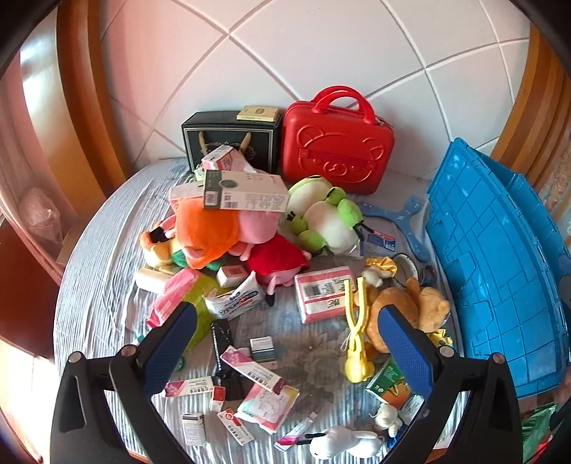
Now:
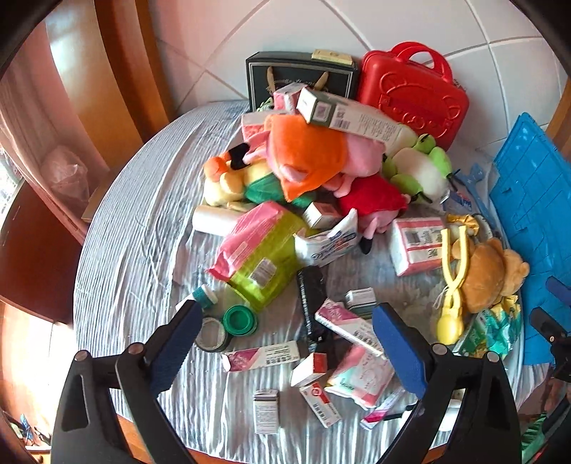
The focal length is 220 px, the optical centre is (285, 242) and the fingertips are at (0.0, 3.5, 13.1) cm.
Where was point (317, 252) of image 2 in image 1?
[222, 309]
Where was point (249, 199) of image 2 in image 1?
[176, 264]
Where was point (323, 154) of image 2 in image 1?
[215, 234]
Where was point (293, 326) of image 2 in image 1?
[211, 364]
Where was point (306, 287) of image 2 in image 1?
[216, 336]
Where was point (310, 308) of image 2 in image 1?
[220, 352]
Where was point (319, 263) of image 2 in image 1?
[227, 316]
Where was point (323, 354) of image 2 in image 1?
[222, 388]
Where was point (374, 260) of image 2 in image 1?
[280, 310]
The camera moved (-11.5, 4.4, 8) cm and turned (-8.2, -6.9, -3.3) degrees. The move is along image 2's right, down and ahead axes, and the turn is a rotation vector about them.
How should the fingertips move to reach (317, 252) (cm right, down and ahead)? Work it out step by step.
In image 1: (222, 309)
Lens distortion: too large to triangulate
Depth ≈ 30.5 cm
Right of the camera = (x - centre x) * depth / focal length = (317 - 285) * 30.5 / 220 = 4.4 cm
Down from the camera = (y - centre y) * depth / focal length = (252 - 242) * 30.5 / 220 = 1.4 cm
Offset = (right, down, depth) - fingertips = (4.4, 1.4, 30.5) - (0.0, 3.5, 13.1) = (4.4, -2.1, 17.4) cm
Between the fingers? no
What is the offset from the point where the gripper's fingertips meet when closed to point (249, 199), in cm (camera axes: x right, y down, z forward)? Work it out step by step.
In image 1: (176, 264)
Lens distortion: too large to triangulate
Depth ≈ 36.4 cm
Right of the camera = (x - centre x) * depth / focal length = (249 - 285) * 36.4 / 220 = -6.0 cm
Down from the camera = (y - centre y) * depth / focal length = (199 - 242) * 36.4 / 220 = -7.1 cm
Offset = (right, down, depth) - fingertips = (-6.0, -7.1, 36.4) - (0.0, 3.5, 13.1) = (-6.0, -10.6, 23.3) cm
Between the fingers? no
